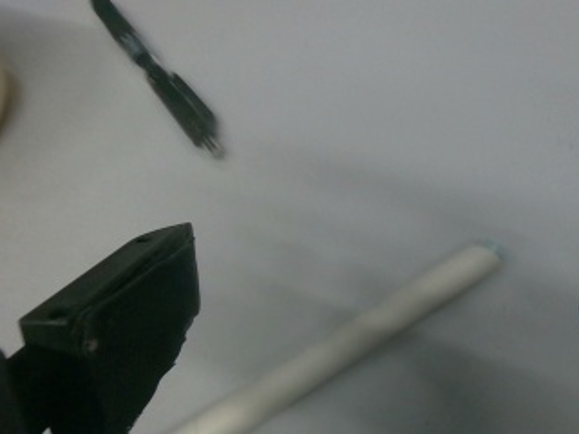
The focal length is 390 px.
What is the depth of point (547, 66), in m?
0.193
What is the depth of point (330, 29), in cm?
21.1
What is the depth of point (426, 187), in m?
0.169
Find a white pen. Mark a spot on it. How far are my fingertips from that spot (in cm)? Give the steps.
Where the fingertips would meet: pixel (379, 239), depth: about 11.2 cm
White pen: pixel (364, 337), depth: about 13.5 cm
Forward = object depth - fingertip depth = 13.5 - 11.2 = 2.3 cm
Right of the fingertips: about -0.3 cm
Down from the fingertips: about 3.5 cm
Straight-line distance = sqrt(forward^2 + right^2 + down^2) = sqrt(2.3^2 + (-0.3)^2 + 3.5^2) = 4.2 cm
